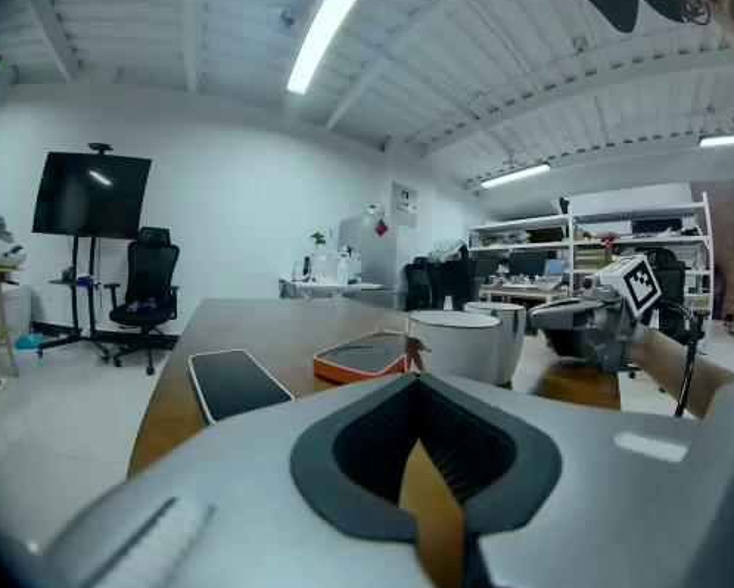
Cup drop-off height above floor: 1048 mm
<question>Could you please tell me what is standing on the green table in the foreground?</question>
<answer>The table is brown, not green; two white cups stand on it.</answer>
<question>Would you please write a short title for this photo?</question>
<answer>Gripper's view of an office tabletop</answer>
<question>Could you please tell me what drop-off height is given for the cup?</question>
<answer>The cup's drop-off height is given as 1048 mm above the floor.</answer>
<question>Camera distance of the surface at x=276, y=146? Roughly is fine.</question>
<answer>2.3 m from the camera.</answer>
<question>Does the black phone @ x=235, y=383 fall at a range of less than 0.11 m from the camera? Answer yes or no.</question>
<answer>No.</answer>
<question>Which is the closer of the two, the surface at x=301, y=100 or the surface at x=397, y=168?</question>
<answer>The surface at x=301, y=100, by the look of it.</answer>
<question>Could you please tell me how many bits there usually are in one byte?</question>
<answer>Eight bits</answer>
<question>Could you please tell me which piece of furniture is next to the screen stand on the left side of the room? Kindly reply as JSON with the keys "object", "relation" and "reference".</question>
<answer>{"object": "black office chair", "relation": "next to", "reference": "screen stand"}</answer>
